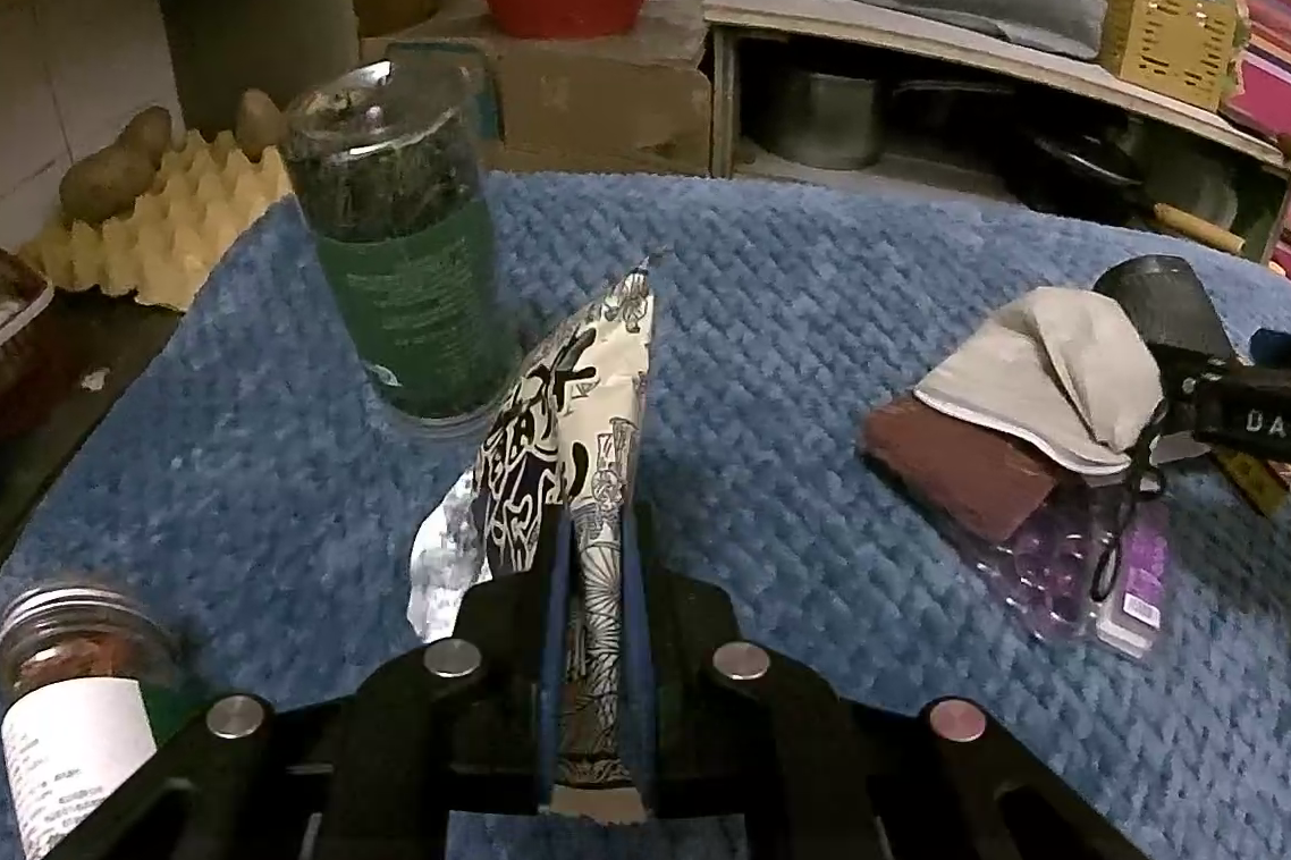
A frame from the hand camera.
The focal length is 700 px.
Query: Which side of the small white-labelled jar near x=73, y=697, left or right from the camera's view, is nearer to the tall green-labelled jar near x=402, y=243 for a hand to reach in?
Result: right
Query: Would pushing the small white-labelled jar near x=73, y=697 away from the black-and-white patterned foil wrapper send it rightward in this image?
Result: no
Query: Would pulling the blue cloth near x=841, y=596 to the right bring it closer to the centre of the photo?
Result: no
